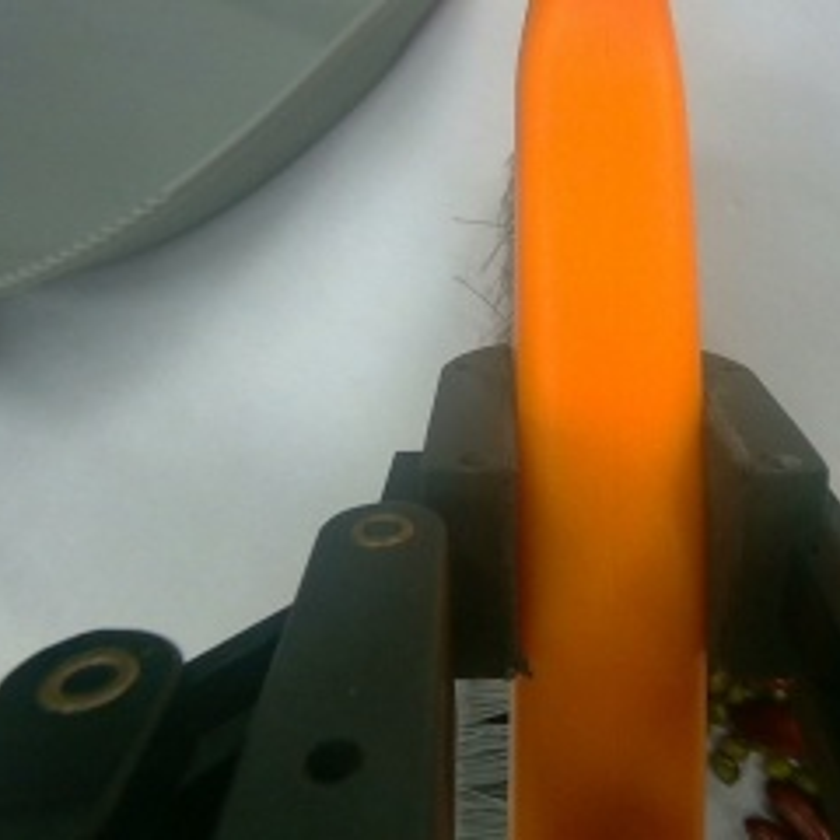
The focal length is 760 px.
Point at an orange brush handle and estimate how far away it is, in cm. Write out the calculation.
Pixel: (610, 698)
Opposite edges: (518, 419), (696, 420)
Apparent size = sqrt((696 - 518)^2 + (420 - 419)^2) = 178 px
True size: about 1.7 cm
Distance = focal length * true size / apparent size = 760 * 1.7 / 178 = 7.3 cm
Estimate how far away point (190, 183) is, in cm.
14.9
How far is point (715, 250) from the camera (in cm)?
15.4
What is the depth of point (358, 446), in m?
0.160
